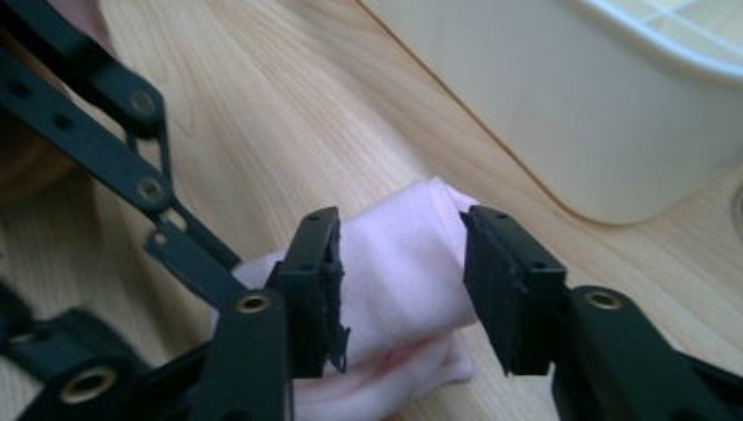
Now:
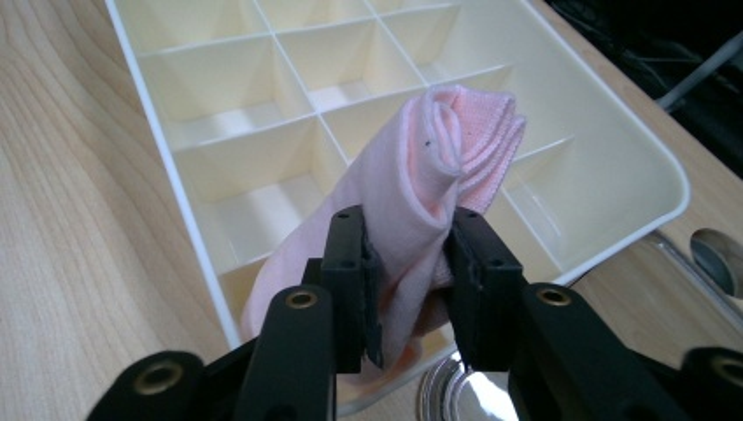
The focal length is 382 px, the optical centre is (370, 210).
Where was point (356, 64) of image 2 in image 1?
out of view
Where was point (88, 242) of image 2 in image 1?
[345, 121]
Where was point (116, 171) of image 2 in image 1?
[348, 68]
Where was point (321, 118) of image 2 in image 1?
out of view
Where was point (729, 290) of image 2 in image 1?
out of view
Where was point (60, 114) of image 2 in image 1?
[288, 36]
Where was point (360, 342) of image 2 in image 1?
on the gripper
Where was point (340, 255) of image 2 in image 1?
on the gripper
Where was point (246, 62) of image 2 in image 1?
out of view
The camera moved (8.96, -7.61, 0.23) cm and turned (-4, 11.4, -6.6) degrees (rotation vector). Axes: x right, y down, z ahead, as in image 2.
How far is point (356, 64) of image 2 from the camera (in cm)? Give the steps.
In image 1: out of view, so can't triangulate
Depth ≈ 24.1 cm
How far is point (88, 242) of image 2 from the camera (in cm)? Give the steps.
In image 1: (345, 121)
Lens distortion: small
Corrected for the turn = (345, 121) rotated by (4, -11.4, 6.6) degrees = (278, 82)
Disparity in x = 278 - 88 = 190 px
Pixels from centre = 278 - 370 = -92 px
Depth = (focal length × move right - pixels from centre × move ahead) / disparity = (382 × 8.96 - (-92) × 0.23) / 190 = (3422.72 - (-21.16)) / 190 = 3443.88 / 190 = 18.1 cm
